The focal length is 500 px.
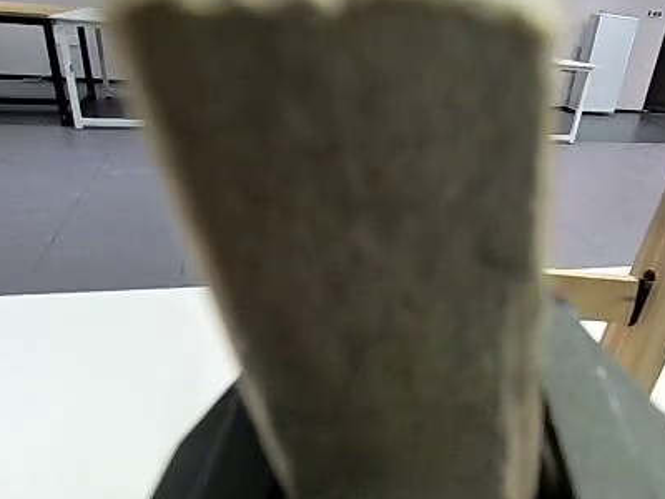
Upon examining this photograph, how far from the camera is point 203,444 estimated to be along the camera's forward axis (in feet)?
0.208

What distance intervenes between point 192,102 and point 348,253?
0.060 ft

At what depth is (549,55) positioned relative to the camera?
41 mm

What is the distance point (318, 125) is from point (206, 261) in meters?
0.017

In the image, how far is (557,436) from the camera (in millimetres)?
54

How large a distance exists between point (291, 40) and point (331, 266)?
20 mm

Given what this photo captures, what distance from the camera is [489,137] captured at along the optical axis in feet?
0.140

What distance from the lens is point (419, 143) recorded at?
0.043 metres

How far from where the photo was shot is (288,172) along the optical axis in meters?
0.045

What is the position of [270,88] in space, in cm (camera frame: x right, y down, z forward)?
(-0.5, -1.3, 4.3)

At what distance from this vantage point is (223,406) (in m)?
0.068

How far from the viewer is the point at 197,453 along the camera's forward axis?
0.063 metres

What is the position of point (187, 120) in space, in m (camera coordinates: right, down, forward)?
(-0.012, -0.011, 0.044)

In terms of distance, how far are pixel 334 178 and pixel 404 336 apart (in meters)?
0.018

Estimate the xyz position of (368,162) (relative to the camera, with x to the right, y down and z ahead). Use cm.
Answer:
(0.3, -0.8, 4.4)

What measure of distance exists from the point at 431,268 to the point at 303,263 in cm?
1.2

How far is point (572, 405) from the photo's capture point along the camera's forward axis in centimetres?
5.7

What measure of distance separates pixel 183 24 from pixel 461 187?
0.026 m
